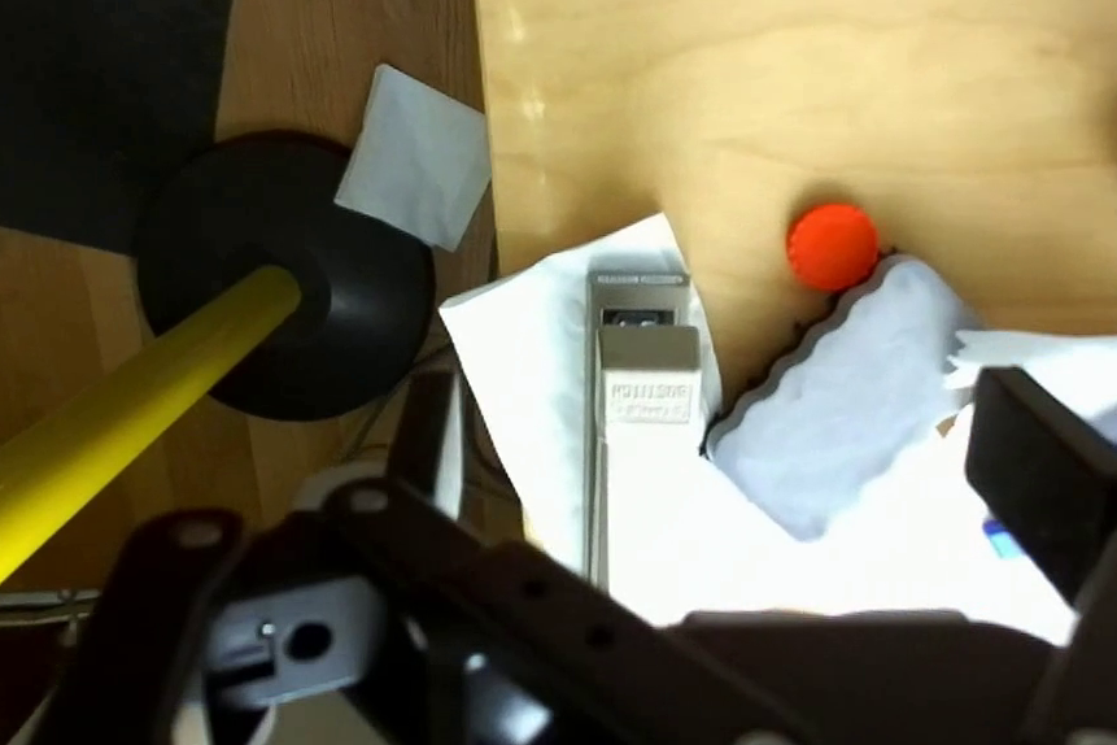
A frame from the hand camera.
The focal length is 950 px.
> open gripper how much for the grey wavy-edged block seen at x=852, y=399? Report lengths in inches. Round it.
2
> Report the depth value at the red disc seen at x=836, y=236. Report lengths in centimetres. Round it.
34
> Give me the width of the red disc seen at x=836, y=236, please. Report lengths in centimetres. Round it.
3
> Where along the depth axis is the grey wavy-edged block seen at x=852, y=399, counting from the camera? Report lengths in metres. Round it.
0.33
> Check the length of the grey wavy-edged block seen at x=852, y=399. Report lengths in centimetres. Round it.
10
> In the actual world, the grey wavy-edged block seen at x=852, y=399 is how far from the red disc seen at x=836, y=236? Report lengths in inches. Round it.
2
